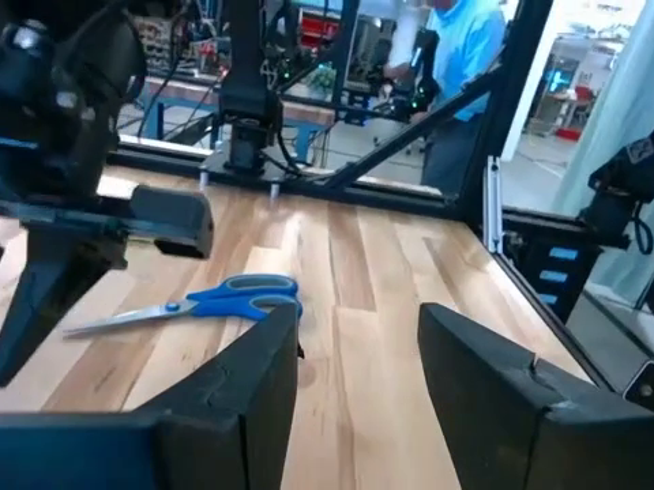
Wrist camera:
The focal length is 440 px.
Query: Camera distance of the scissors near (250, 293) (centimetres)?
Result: 38.7
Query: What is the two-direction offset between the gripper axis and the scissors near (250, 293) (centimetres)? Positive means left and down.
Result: (7.9, 11.3)
